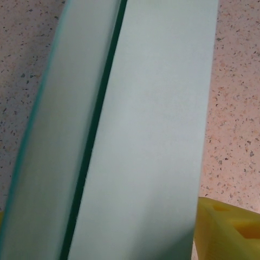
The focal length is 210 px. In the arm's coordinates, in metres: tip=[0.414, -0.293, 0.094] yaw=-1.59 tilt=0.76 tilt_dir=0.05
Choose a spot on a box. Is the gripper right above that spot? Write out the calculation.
Box: at (150, 135)
Going straight down, the gripper lands at: (131, 207)
Error right in the picture ≈ 0.008 m
Error up in the picture ≈ 0.026 m
Picture right, in the arm's axes = (cos(yaw), sin(yaw)) = (cos(-1.59), sin(-1.59)) = (-0.019, -1.000)
Picture up, in the arm's axes = (-sin(yaw), cos(yaw)) = (1.000, -0.019)
Move = error right · picture right + error up · picture up = 0.008 · (-0.019, -1.000) + 0.026 · (1.000, -0.019) = (0.026, -0.008) m
Goal = tip + move = (0.414, -0.293) + (0.026, -0.008) = (0.440, -0.301) m
Distance to move = √(0.026² + (-0.008)²) = 0.027 m
Lined up (within 0.02 m)? 0.027 ≥ 0.02, so no
